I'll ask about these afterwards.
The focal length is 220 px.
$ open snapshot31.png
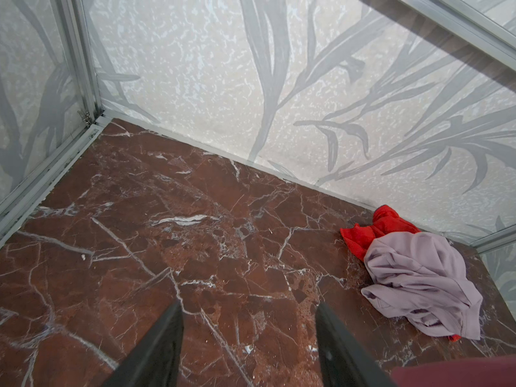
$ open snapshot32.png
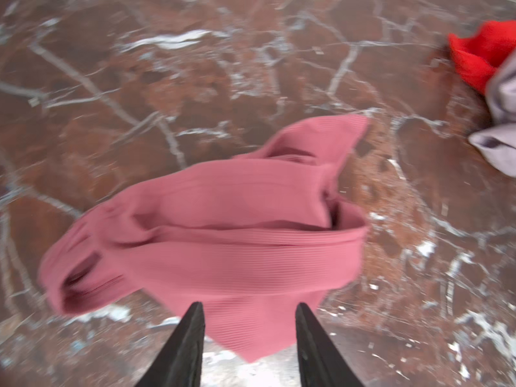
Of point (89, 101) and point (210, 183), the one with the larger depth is point (89, 101).
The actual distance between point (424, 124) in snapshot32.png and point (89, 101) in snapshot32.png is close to 39.8 centimeters.
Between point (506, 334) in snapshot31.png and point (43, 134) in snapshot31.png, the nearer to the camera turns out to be point (43, 134) in snapshot31.png.
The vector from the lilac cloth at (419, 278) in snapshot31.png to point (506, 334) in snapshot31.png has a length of 40.8 centimeters.
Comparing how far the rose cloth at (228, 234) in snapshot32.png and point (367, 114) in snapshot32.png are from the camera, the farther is point (367, 114) in snapshot32.png.
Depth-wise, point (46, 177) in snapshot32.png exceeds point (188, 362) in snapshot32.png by 13.5 centimeters.
